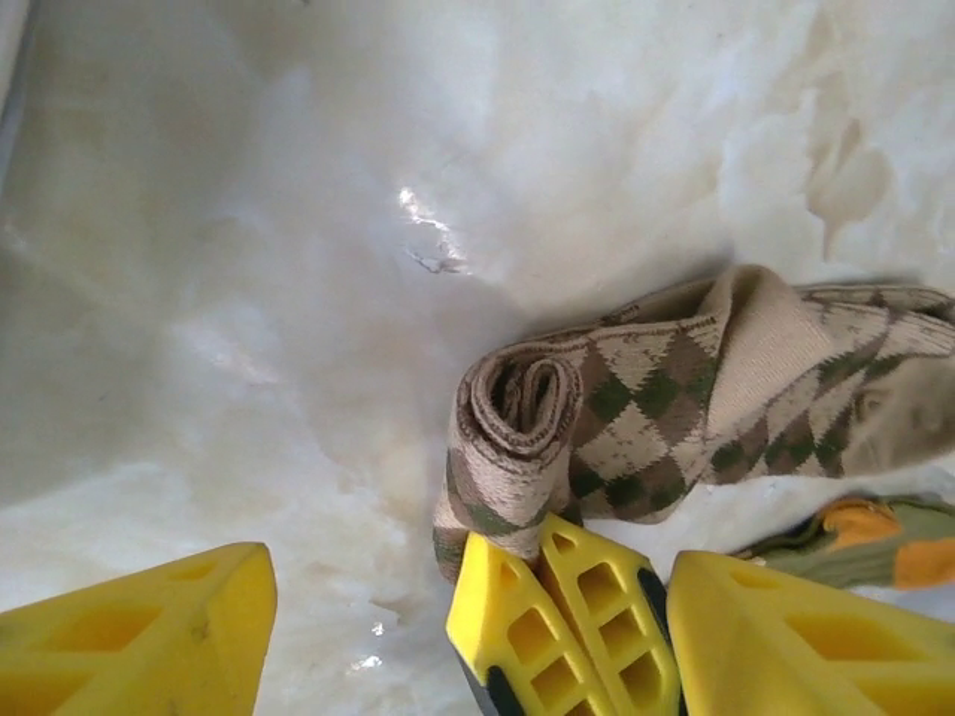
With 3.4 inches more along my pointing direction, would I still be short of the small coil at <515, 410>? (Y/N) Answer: N
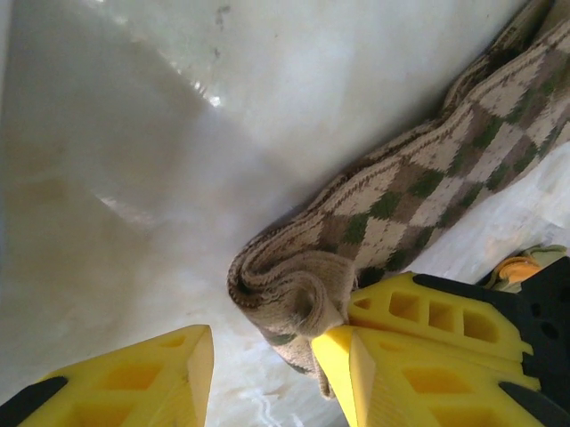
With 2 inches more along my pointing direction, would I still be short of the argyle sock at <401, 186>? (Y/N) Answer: N
